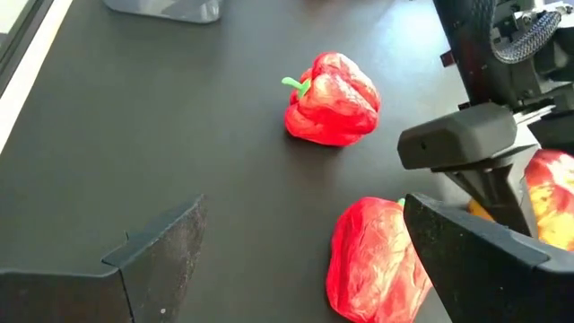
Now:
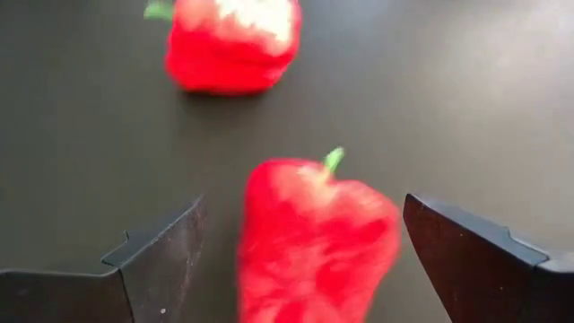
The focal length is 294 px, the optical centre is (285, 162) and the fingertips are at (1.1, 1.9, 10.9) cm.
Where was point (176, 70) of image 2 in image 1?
[293, 121]
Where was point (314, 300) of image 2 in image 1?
[390, 302]
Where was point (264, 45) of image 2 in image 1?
[358, 120]
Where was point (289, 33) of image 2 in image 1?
[374, 116]
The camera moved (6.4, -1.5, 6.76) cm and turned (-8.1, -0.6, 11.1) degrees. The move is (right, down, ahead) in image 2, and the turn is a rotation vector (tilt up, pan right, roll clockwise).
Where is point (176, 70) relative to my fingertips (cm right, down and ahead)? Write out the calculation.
Same point in image 1: (293, 121)
Lens distortion: small
Without the rotation = (293, 121) rotated by (8.1, 0.6, -11.1) degrees = (284, 77)
Disparity in x = 284 − 176 = 108 px
Pixels from centre = 284 − 285 = -1 px
Depth = (focal length × move right − pixels from centre × move ahead) ÷ disparity = (294 × 6.4 − (-1) × 6.76) ÷ 108 = (1881.6 − (-6.76)) ÷ 108 = 1888.36 ÷ 108 = 17.5 cm
Right of the camera = (x − centre x) × depth ÷ focal length = (176 − 285) × 17.5 ÷ 294 = -6.5 cm
Down from the camera = (y − centre y) × depth ÷ focal length = (70 − 162) × 17.5 ÷ 294 = -5.5 cm
From the fingertips = (right, down, depth) − fingertips = (-6.5, -5.5, 17.5) − (1.1, 1.9, 10.9) = (-7.6, -7.4, 6.6) cm
Between the fingers? no
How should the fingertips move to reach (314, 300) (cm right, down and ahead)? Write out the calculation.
Same point in image 1: (390, 302)
Lens distortion: small
Without the rotation = (390, 302) rotated by (8.1, 0.6, -11.1) degrees = (408, 233)
Disparity in x = 408 − 314 = 94 px
Pixels from centre = 408 − 285 = 123 px
Depth = (focal length × move right − pixels from centre × move ahead) ÷ disparity = (294 × 6.4 − 123 × 6.76) ÷ 94 = (1881.6 − 831.48) ÷ 94 = 1050.12 ÷ 94 = 11.2 cm
Right of the camera = (x − centre x) × depth ÷ focal length = (314 − 285) × 11.2 ÷ 294 = 1.1 cm
Down from the camera = (y − centre y) × depth ÷ focal length = (300 − 162) × 11.2 ÷ 294 = 5.3 cm
From the fingertips = (right, down, depth) − fingertips = (1.1, 5.3, 11.2) − (1.1, 1.9, 10.9) = (0.0, 3.4, 0.3) cm
Between the fingers? no
